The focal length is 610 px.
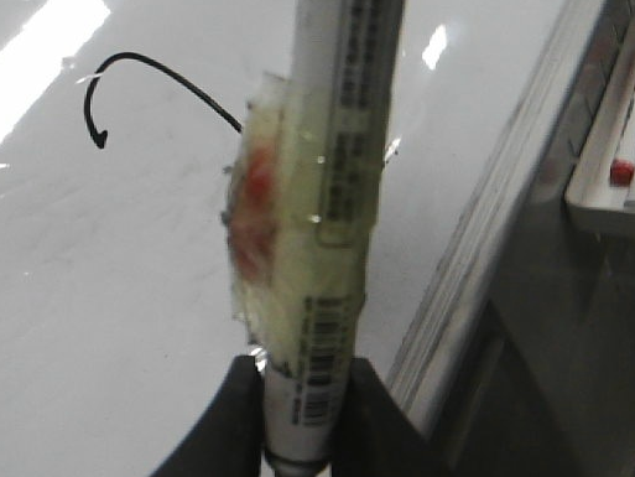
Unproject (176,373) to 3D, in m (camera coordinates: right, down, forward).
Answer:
(-0.046, 0.044, 0.199)

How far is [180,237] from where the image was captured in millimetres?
218

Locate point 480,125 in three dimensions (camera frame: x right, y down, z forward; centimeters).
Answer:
(7.2, -5.0, 27.3)

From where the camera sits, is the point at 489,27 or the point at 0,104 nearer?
the point at 0,104

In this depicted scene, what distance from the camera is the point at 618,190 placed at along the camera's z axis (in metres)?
0.425

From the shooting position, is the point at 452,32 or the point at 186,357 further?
the point at 452,32

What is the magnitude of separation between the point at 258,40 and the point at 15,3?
0.307ft

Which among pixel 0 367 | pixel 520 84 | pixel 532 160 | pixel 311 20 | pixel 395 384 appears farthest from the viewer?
pixel 520 84

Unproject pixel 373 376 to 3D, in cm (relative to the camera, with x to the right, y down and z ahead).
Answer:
(1.0, 2.3, 10.5)

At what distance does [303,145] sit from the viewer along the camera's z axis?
0.259 ft

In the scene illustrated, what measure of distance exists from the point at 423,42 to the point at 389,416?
0.226 meters

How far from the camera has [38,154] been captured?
0.214 m

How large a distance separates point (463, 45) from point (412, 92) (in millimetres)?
41

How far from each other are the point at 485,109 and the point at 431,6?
57 mm

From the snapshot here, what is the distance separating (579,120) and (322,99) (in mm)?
431

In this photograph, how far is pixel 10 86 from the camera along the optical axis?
0.719ft

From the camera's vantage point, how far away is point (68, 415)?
18.6 cm

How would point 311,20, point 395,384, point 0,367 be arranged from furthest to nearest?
point 395,384 > point 0,367 > point 311,20

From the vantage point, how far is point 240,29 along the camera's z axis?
25.5cm

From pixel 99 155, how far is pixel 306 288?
15.8cm

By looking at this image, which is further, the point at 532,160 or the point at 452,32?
the point at 452,32

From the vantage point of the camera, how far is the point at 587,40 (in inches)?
11.76

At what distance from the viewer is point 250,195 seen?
90 millimetres
